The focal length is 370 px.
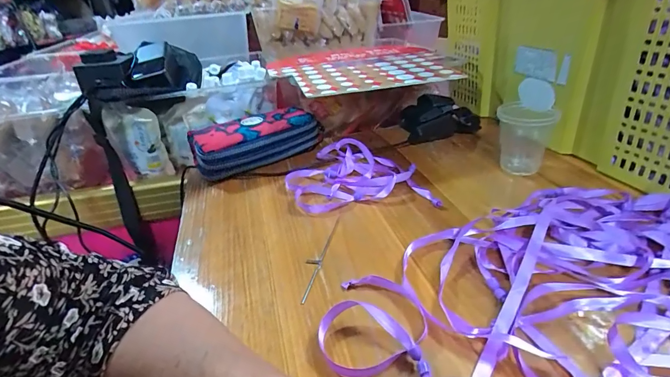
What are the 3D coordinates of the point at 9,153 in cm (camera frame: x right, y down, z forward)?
(-49.9, -5.3, 56.1)

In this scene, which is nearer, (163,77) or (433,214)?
(433,214)

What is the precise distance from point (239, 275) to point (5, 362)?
169 mm

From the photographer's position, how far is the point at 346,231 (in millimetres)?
384

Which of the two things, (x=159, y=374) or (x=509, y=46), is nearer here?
(x=159, y=374)

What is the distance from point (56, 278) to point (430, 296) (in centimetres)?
26.3

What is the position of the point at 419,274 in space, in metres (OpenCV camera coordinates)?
(0.074, 0.076, 0.321)

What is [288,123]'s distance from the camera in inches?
21.29

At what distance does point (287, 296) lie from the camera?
31.1 cm

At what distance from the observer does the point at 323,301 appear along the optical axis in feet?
0.987

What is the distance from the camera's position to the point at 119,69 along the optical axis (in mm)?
555

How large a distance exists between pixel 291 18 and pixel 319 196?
0.527m

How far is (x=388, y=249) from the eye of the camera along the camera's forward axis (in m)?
0.351

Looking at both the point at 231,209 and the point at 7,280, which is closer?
the point at 7,280

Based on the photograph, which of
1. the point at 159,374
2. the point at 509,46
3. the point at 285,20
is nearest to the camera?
the point at 159,374

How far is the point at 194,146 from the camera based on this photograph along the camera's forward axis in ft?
1.685

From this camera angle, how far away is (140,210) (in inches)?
23.15

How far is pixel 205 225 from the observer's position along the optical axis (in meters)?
0.422

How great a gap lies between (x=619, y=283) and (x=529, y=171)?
20.0 centimetres

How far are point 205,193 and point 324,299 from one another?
0.257 meters

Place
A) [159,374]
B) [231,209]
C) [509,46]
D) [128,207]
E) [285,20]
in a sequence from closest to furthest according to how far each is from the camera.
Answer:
[159,374]
[231,209]
[128,207]
[509,46]
[285,20]

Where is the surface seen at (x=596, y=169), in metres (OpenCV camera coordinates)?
(0.322, -0.024, 0.450)

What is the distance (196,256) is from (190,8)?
71.6 cm
